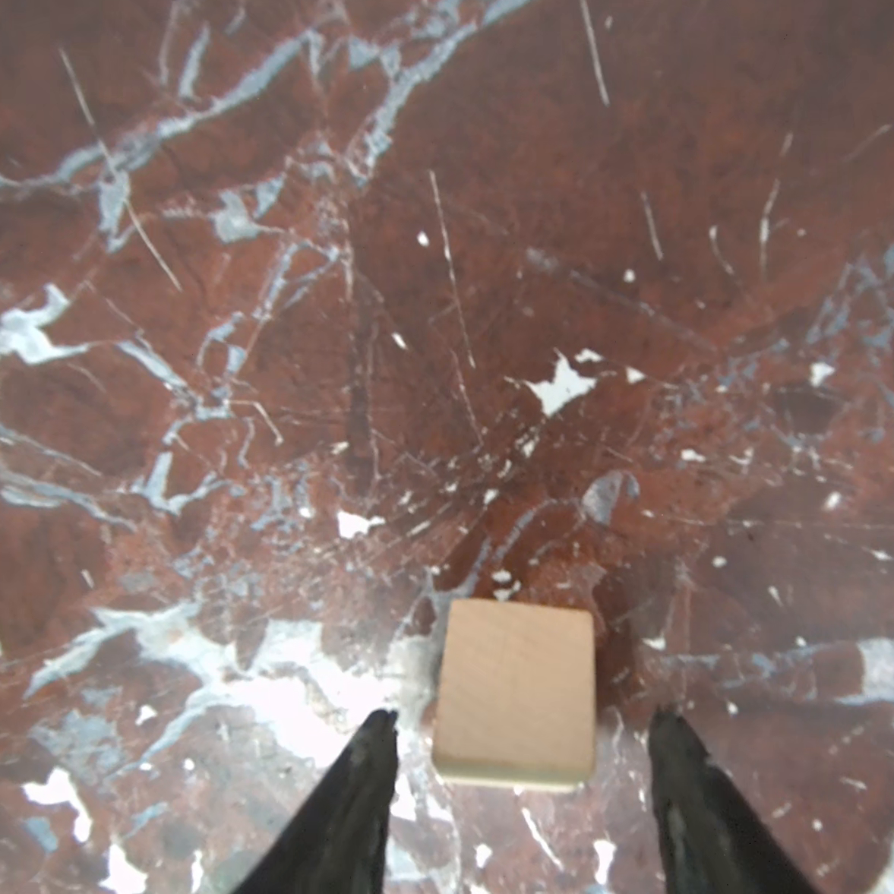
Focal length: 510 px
* **the small plain wood cube at (518, 671) up/down offset (gripper frame):** 0.3 inches up.
